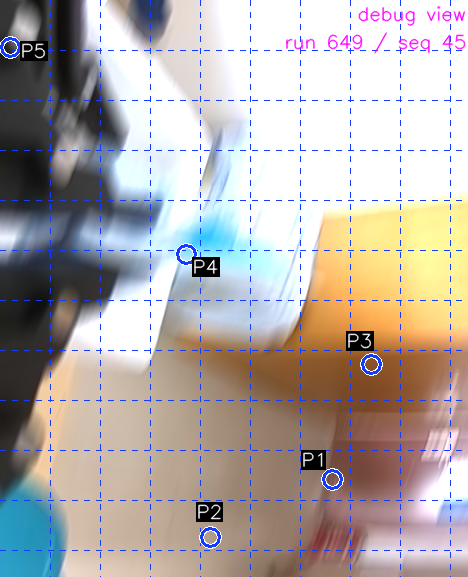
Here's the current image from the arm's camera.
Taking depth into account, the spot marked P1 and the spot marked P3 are 2.308 m apart.
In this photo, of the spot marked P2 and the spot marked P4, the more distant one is the spot marked P2.
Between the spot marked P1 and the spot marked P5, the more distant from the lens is the spot marked P1.
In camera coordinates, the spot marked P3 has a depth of 1.593 m.
